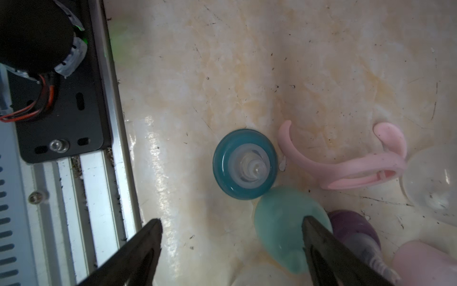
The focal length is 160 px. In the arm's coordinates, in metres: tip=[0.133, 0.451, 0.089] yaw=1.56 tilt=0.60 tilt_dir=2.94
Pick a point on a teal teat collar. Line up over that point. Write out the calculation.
Teal teat collar: pixel (244, 163)
Spot straight below the gripper: (222, 201)
Gap right in the picture ~ 0.018 m
Gap up in the picture ~ 0.037 m
Picture right, in the arm's axes = (cos(yaw), sin(yaw)) = (cos(1.56), sin(1.56)) = (0.011, 1.000)
Picture up, in the arm's axes = (-sin(yaw), cos(yaw)) = (-1.000, 0.011)
Move = gap right * picture right + gap up * picture up = 0.018 * (0.011, 1.000) + 0.037 * (-1.000, 0.011) = (-0.037, 0.018) m
Target = tip + move = (0.133, 0.451) + (-0.037, 0.018) = (0.096, 0.469) m
Length of the move = sqrt((-0.037)**2 + 0.018**2) = 0.041 m
Lined up already (within 0.02 m)? 0.041 >= 0.02, so no
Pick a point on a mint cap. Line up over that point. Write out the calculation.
Mint cap: pixel (284, 223)
Spot straight below the gripper: (222, 201)
Gap right in the picture ~ 0.050 m
Gap up in the picture ~ -0.008 m
Picture right, in the arm's axes = (cos(yaw), sin(yaw)) = (cos(1.56), sin(1.56)) = (0.011, 1.000)
Picture up, in the arm's axes = (-sin(yaw), cos(yaw)) = (-1.000, 0.011)
Move = gap right * picture right + gap up * picture up = 0.050 * (0.011, 1.000) + (-0.008) * (-1.000, 0.011) = (0.009, 0.050) m
Target = tip + move = (0.133, 0.451) + (0.009, 0.050) = (0.142, 0.501) m
Length of the move = sqrt(0.009**2 + 0.050**2) = 0.051 m
Lined up already (within 0.02 m)? 0.051 >= 0.02, so no
